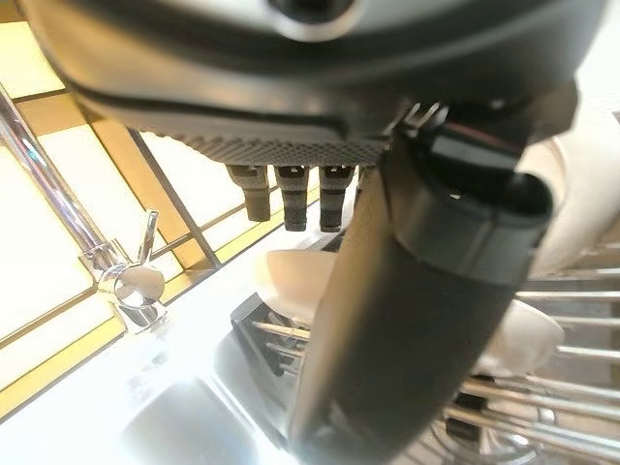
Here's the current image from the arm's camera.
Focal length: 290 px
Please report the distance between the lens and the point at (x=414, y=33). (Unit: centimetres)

4.4cm

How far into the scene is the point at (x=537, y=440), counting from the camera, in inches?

6.1in

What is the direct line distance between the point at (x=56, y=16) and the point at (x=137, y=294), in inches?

11.0in

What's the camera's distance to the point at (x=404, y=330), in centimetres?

6.1cm

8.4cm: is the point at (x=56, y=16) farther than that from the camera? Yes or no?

no

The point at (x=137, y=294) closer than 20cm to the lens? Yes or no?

no

